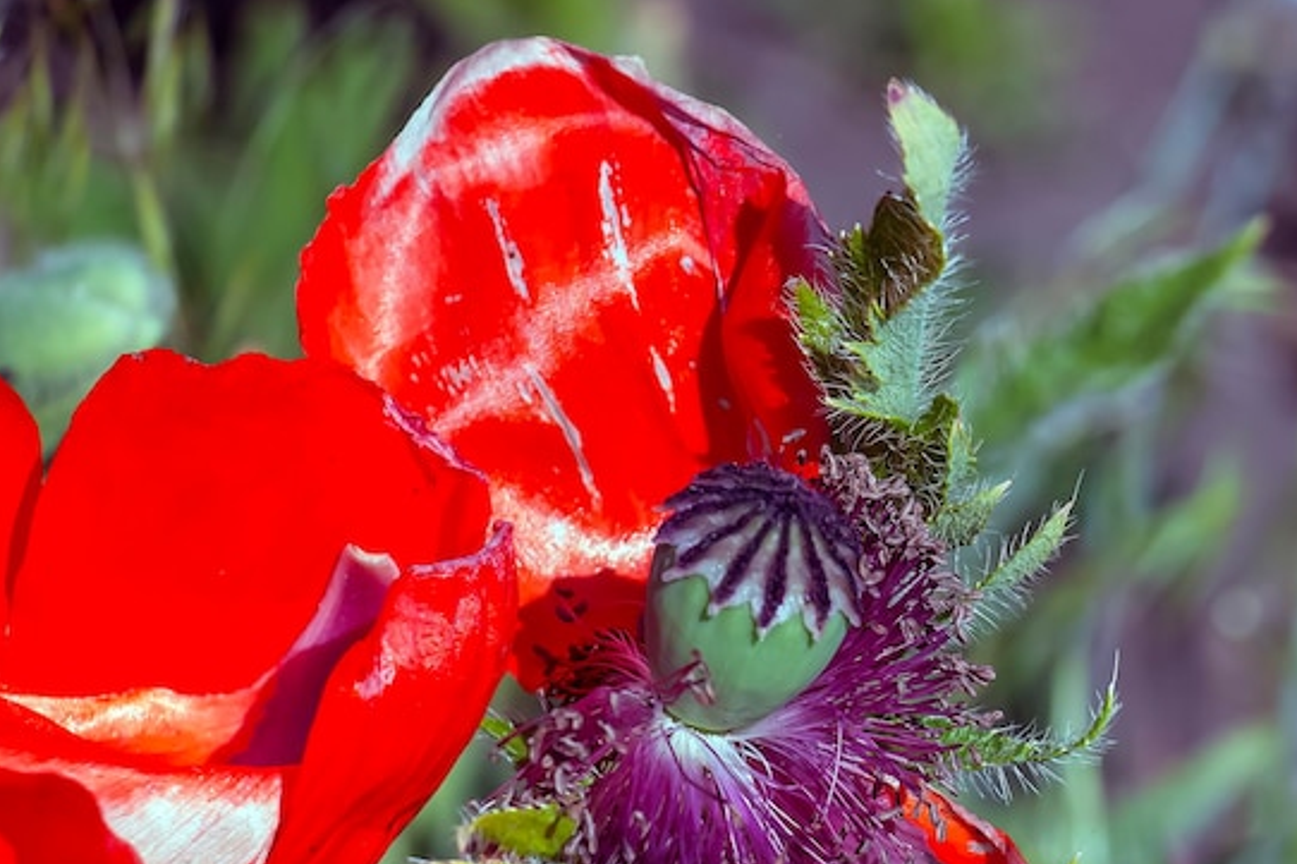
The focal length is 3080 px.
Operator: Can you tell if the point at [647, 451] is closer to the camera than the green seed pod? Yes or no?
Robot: no
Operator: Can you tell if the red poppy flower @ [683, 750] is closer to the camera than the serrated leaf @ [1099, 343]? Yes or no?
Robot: yes
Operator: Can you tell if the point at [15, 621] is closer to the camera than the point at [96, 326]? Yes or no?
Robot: yes
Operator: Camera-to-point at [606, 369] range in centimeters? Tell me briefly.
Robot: Depth: 33 cm.
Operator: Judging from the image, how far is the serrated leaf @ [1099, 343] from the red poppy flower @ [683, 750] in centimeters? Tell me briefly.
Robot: About 14 cm.
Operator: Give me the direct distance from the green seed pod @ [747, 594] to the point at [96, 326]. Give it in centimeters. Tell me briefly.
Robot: approx 14 cm
